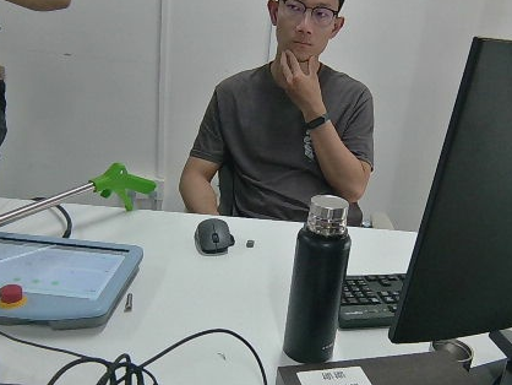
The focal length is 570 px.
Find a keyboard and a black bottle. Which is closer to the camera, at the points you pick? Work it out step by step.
Keyboard: pixel (370, 296), depth ≈ 92.3 cm
Black bottle: pixel (323, 240), depth ≈ 70.5 cm
Comparison: 70.5 < 92.3
Answer: black bottle
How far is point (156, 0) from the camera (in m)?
2.14
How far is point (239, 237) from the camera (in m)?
1.12
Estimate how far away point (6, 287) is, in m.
0.76
